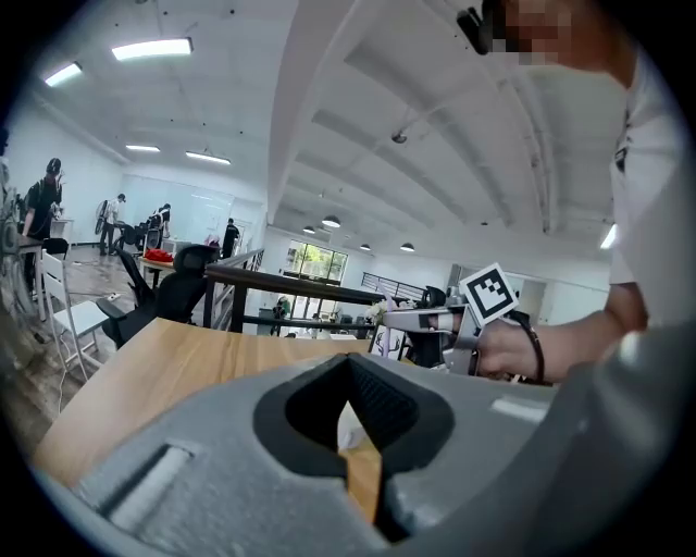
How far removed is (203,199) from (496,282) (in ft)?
20.02

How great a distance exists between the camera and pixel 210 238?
2.38m

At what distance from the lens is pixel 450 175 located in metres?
3.12

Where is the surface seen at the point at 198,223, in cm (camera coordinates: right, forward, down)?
(-436.1, 373.1, -150.0)

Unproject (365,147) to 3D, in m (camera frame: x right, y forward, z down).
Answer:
(0.396, 2.922, -2.665)

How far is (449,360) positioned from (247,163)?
587.2 cm

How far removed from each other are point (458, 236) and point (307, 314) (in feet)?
26.35

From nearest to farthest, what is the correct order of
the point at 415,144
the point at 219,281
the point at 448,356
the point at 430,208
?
1. the point at 448,356
2. the point at 219,281
3. the point at 415,144
4. the point at 430,208

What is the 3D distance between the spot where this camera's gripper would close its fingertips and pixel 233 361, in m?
0.59

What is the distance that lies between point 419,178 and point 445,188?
32.21 inches

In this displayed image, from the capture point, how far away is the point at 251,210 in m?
4.76

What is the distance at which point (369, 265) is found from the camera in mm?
8090

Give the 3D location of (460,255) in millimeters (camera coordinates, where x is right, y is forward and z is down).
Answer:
(4259, 5429, -731)

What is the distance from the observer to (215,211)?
12.912 ft

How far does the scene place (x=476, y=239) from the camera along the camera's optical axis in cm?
493.2

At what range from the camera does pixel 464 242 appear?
529.0cm

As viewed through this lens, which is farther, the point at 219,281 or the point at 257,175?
the point at 257,175

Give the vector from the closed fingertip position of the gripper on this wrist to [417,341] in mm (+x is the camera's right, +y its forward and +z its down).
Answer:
(113, 150, 62)

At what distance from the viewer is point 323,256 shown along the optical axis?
25.067 feet

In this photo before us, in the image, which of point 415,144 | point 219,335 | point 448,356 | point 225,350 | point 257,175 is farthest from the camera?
point 257,175

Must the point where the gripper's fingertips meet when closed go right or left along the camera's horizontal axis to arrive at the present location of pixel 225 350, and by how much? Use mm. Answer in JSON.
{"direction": "left", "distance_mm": 460}

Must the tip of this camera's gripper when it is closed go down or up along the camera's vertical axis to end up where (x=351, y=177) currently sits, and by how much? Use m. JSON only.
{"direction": "up", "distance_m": 2.910}

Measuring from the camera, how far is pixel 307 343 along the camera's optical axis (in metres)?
0.76

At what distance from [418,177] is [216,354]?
4743 millimetres

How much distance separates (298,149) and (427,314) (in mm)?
4820

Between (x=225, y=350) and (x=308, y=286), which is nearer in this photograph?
(x=225, y=350)

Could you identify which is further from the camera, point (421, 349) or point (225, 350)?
point (225, 350)
